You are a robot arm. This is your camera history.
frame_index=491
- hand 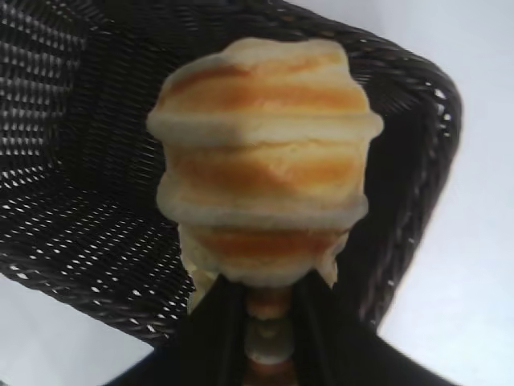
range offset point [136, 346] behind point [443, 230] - 5.3 cm
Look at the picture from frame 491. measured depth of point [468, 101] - 28.9 cm
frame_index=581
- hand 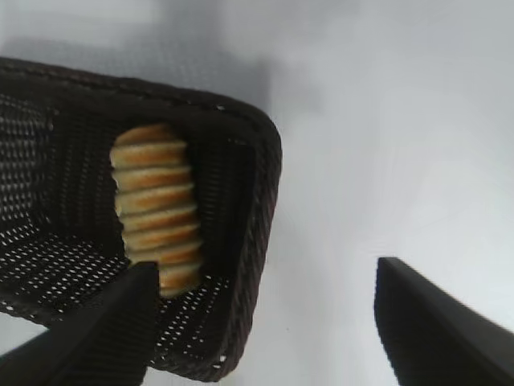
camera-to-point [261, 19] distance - 28.0 cm
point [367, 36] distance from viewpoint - 26.4 cm
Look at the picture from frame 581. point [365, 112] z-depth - 26.7 cm
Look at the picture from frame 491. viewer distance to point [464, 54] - 28.9 cm
